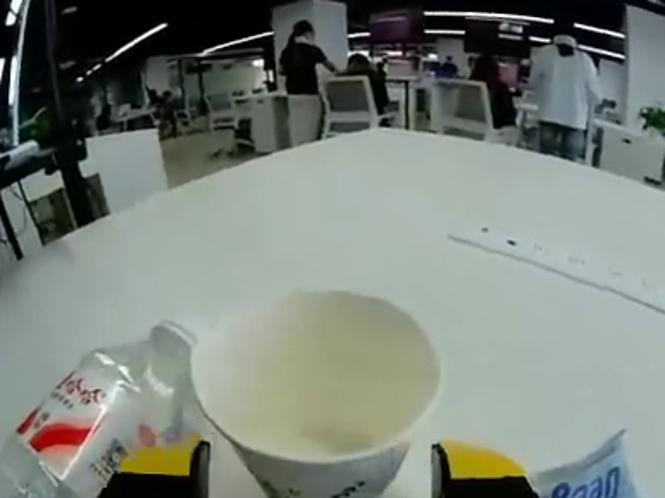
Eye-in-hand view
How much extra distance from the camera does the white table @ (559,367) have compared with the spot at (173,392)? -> 3.8 cm
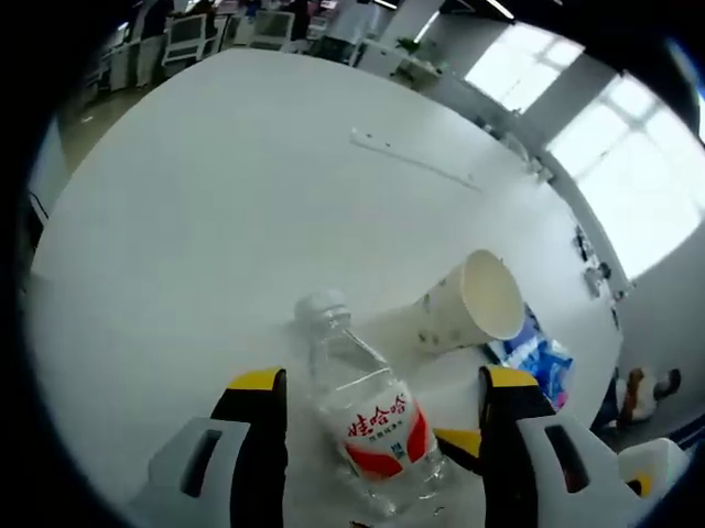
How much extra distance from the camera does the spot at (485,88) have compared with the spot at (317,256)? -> 238.3 cm
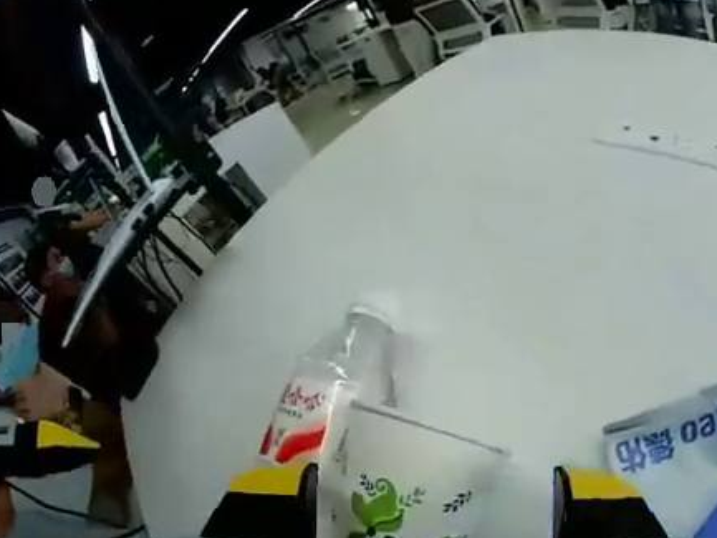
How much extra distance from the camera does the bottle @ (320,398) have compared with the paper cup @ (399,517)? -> 6.1 cm
